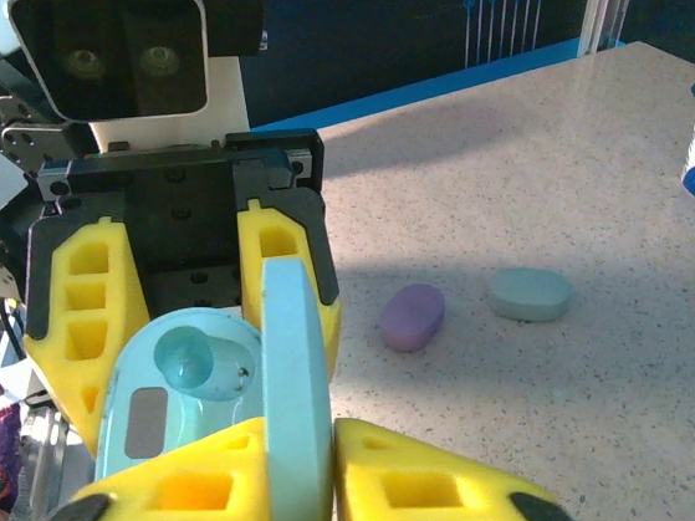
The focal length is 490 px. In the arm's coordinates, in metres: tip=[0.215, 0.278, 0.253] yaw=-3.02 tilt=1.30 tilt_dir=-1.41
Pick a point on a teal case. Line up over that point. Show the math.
Teal case: pixel (530, 292)
Where the gripper would land: (306, 443)
Error right in the image ≈ 0.147 m
Error up in the image ≈ 0.219 m
Image right, in the arm's axes = (cos(yaw), sin(yaw)) = (cos(-3.02), sin(-3.02)) = (-0.993, -0.121)
Image up, in the arm's axes = (-sin(yaw), cos(yaw)) = (0.121, -0.993)
Move = error right × image right + error up × image up = 0.147 × (-0.993, -0.121) + 0.219 × (0.121, -0.993) = (-0.119, -0.235) m
Goal = tip + move = (0.215, 0.278) + (-0.119, -0.235) = (0.096, 0.043) m
Length of the move = √((-0.119)² + (-0.235)²) = 0.263 m
Lined up to begin with (within 0.02 m)? 0.263 ≥ 0.02, so no
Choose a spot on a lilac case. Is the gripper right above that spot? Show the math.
Lilac case: pixel (412, 315)
Where the gripper would land: (306, 443)
Error right in the image ≈ 0.053 m
Error up in the image ≈ 0.211 m
Image right, in the arm's axes = (cos(yaw), sin(yaw)) = (cos(-3.02), sin(-3.02)) = (-0.993, -0.121)
Image up, in the arm's axes = (-sin(yaw), cos(yaw)) = (0.121, -0.993)
Move = error right × image right + error up × image up = 0.053 × (-0.993, -0.121) + 0.211 × (0.121, -0.993) = (-0.027, -0.216) m
Goal = tip + move = (0.215, 0.278) + (-0.027, -0.216) = (0.188, 0.062) m
Length of the move = √((-0.027)² + (-0.216)²) = 0.218 m
Lined up (within 0.02 m)? 0.218 ≥ 0.02, so no
